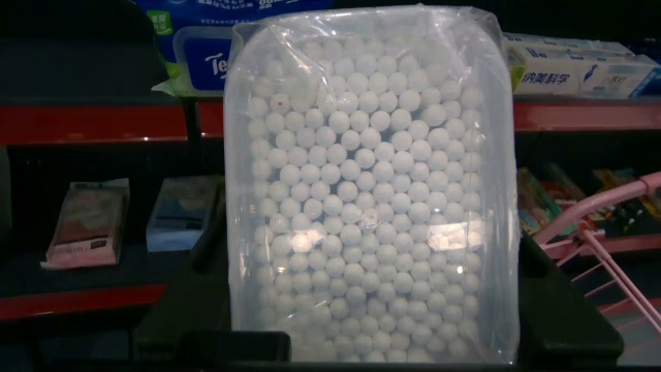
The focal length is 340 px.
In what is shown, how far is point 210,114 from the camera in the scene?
39.6 cm

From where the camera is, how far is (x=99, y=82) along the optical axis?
401 millimetres

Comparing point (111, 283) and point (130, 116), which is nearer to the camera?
point (130, 116)

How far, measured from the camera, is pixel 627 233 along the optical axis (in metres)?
0.849

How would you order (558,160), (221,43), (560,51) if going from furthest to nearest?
(558,160), (560,51), (221,43)

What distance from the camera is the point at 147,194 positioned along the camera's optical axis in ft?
2.618

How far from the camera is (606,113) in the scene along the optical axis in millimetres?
503

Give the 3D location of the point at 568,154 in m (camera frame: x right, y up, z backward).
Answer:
(0.717, 0.096, -1.002)

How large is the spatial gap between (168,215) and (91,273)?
176 mm

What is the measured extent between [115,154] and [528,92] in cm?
81.5

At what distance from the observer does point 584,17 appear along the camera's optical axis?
52.5 cm

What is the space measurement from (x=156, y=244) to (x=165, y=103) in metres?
0.411

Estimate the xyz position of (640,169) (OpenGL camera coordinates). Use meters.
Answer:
(0.958, 0.053, -1.033)

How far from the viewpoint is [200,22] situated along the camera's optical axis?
1.083ft

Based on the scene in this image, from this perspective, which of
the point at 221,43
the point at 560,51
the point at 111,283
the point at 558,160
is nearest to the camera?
the point at 221,43

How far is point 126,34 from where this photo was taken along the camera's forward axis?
1.547 ft

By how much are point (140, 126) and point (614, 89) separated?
25.21 inches

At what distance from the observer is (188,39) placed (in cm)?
33.8

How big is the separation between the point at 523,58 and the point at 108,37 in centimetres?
55.9

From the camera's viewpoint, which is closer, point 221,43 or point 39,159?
point 221,43

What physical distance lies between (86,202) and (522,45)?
0.853 metres

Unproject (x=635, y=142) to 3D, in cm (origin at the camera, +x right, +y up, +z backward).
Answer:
(91.5, 13.3, -100.3)

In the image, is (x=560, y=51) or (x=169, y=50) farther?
(x=560, y=51)
